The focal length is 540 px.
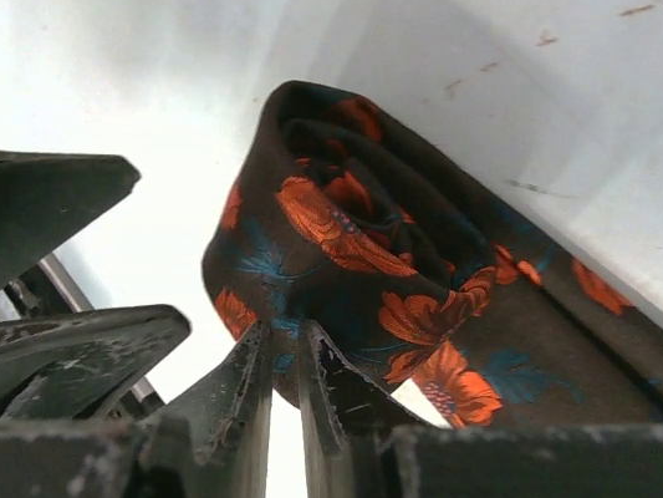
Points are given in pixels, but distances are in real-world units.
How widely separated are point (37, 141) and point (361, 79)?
24.8cm

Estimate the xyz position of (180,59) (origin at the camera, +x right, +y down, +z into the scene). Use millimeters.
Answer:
(-64, -80, 223)

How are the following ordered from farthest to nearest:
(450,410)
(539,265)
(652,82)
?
(450,410), (539,265), (652,82)

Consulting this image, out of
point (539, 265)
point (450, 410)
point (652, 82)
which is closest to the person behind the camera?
point (652, 82)

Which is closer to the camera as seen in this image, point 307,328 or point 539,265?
point 307,328

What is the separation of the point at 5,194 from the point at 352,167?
12.6 cm

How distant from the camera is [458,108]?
15.9 cm

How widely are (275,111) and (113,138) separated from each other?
0.529 ft

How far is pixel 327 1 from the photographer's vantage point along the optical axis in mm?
174

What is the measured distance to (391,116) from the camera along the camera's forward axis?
17.1 cm

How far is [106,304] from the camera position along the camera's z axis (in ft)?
1.117

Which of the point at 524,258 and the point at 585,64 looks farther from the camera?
the point at 524,258

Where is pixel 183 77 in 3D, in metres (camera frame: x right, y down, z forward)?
(-0.064, -0.073, 0.226)

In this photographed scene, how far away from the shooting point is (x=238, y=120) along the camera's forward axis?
8.43 inches

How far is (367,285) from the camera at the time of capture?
0.421 ft

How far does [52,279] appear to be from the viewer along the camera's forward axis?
0.373 m

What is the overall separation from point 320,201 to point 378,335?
3.6 cm

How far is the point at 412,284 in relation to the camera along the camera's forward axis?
127 millimetres

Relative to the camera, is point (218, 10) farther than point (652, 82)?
Yes

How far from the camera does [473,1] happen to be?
14.8 centimetres

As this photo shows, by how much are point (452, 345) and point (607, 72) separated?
0.090 m

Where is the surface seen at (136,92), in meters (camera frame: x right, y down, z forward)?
(-0.093, -0.074, 0.250)
